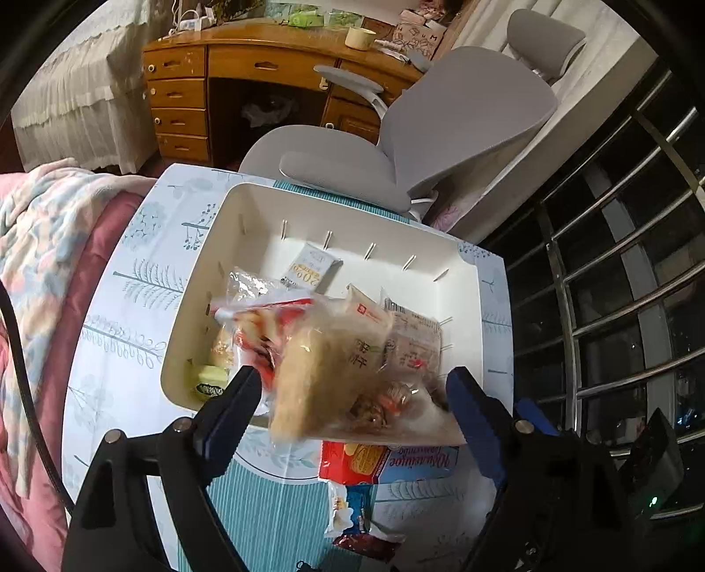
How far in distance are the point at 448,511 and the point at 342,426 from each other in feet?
0.761

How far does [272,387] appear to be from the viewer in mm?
204

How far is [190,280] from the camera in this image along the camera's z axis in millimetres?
219

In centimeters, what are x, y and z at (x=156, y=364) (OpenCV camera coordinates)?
(-23.2, 7.8, 25.7)

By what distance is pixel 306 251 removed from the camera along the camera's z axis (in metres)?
0.341

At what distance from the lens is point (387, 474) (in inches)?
9.70

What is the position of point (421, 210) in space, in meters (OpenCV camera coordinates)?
(0.159, -0.201, 0.584)

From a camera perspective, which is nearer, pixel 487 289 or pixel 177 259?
pixel 177 259

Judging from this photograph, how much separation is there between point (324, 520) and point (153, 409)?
0.240 metres

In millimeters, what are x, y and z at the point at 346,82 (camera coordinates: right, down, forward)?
(-16, -686, 660)

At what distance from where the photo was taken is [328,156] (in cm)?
73.1

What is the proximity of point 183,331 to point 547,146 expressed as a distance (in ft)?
1.873

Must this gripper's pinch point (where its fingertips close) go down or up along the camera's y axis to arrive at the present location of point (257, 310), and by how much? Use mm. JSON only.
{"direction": "up", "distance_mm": 24}

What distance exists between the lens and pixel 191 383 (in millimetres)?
232

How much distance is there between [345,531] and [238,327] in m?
0.257

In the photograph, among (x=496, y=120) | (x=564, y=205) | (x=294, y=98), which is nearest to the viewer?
(x=496, y=120)

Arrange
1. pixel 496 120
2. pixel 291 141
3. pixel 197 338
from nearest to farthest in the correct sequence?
pixel 197 338 → pixel 496 120 → pixel 291 141

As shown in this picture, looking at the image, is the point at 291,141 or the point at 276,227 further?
the point at 291,141

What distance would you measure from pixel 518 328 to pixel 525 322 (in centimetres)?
2.3

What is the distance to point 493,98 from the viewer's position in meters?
0.366

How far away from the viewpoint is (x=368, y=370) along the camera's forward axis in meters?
0.270

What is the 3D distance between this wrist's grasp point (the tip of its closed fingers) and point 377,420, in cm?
16.6

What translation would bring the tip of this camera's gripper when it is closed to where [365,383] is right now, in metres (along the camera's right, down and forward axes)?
(0.014, 0.051, 0.137)

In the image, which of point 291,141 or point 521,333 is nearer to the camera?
point 521,333

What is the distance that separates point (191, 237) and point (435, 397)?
385 millimetres

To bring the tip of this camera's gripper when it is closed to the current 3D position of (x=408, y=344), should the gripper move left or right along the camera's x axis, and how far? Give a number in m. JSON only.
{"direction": "right", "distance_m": 0.064}

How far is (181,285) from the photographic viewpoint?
300 mm
